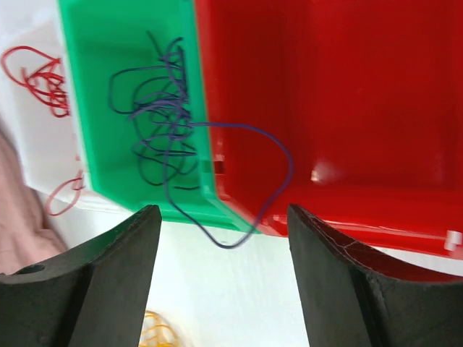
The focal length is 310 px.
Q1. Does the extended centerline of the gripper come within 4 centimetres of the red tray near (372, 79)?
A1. no

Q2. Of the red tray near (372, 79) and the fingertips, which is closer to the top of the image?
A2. the red tray near (372, 79)

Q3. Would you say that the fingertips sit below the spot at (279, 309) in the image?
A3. no

